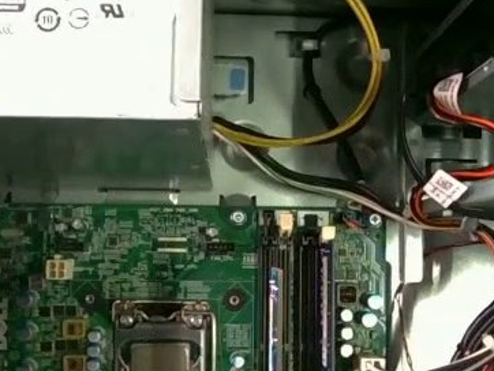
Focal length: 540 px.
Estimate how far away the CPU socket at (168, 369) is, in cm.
27.3
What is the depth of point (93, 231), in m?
0.283
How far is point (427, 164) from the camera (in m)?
0.295
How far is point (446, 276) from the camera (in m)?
0.304
